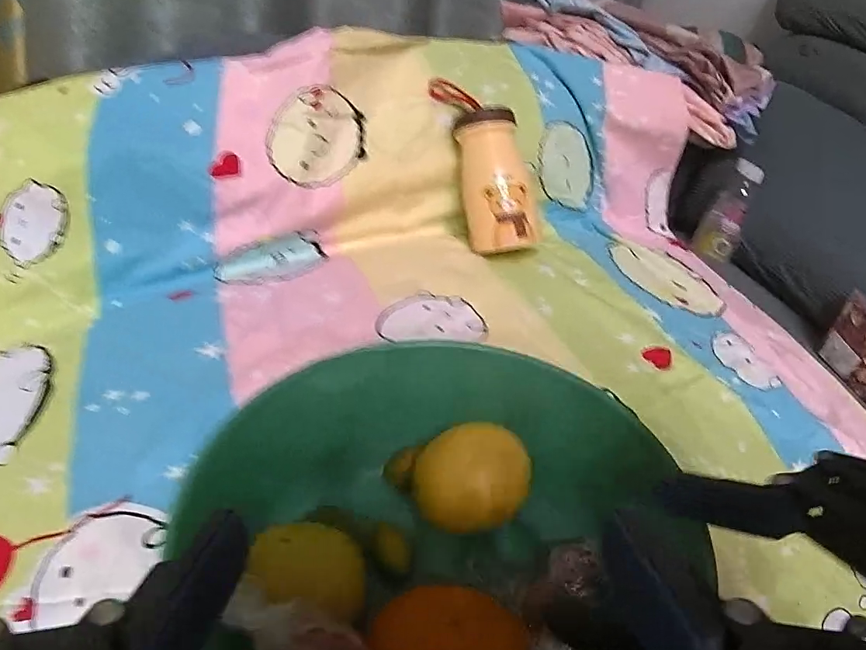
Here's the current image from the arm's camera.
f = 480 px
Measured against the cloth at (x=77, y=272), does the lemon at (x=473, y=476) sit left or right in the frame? Right
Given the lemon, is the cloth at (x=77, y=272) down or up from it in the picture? Up
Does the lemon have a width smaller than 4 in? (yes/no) Yes
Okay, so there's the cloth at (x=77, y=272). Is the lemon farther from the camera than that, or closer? Closer
